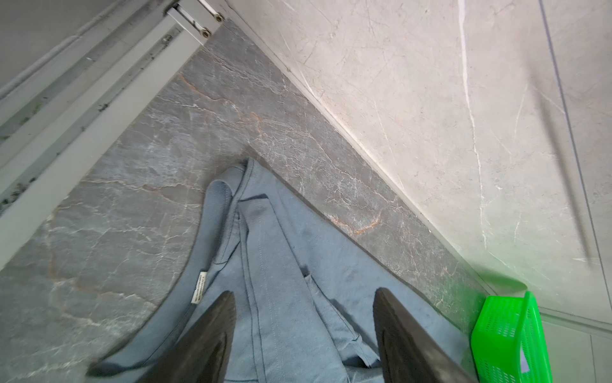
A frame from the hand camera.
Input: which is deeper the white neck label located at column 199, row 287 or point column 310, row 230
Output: Point column 310, row 230
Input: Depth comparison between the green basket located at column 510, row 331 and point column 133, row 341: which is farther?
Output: The green basket located at column 510, row 331
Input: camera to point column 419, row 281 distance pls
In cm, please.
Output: 43.0 cm
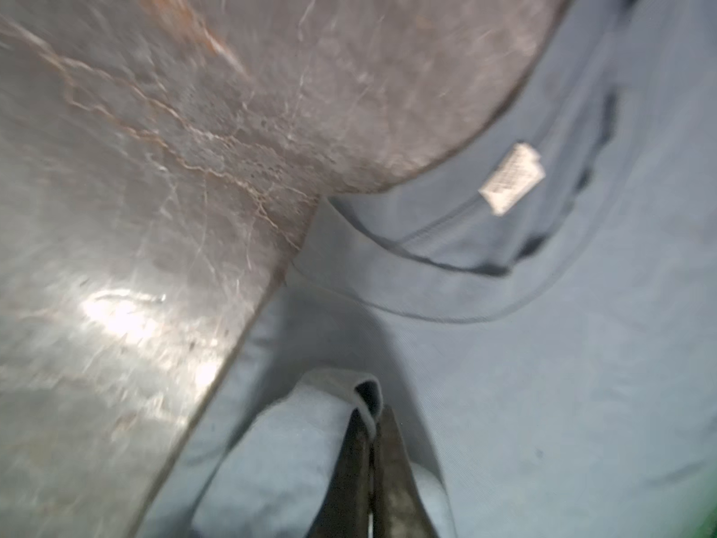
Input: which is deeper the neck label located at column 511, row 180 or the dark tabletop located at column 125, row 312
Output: The neck label
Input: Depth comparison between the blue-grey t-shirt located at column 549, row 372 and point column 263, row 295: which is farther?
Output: The blue-grey t-shirt located at column 549, row 372
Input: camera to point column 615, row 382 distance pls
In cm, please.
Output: 22.0 cm
